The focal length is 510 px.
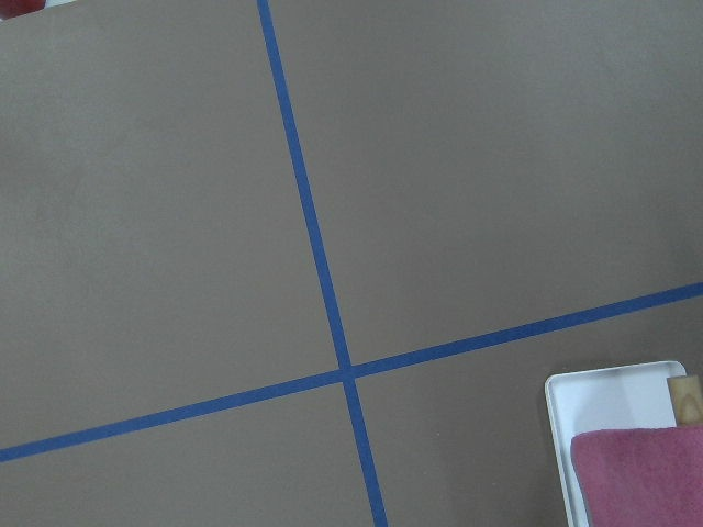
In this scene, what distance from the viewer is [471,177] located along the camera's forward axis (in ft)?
1.414

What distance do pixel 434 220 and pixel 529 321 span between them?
112mm

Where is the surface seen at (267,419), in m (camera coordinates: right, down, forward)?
(-0.067, 0.122, 0.407)

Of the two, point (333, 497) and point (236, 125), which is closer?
point (333, 497)

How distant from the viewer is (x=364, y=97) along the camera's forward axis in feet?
1.477

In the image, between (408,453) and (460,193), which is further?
(460,193)

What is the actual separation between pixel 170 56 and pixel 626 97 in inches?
15.95

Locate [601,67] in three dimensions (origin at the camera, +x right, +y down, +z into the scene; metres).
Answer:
(0.216, -0.172, 0.441)

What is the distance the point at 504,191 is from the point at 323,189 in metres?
0.152

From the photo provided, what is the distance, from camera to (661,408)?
0.387m

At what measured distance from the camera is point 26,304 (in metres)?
0.436

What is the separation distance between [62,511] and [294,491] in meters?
0.188

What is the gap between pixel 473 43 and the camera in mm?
452

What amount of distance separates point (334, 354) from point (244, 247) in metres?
0.118

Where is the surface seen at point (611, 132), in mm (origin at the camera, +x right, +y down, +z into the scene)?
(219, -113, 430)

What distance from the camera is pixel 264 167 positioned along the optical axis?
0.444 m

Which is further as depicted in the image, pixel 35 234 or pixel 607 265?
pixel 35 234

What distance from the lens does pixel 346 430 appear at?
402mm

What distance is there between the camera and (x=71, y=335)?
429mm

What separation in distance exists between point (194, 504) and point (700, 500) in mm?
338

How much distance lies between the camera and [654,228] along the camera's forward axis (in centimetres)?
41.4
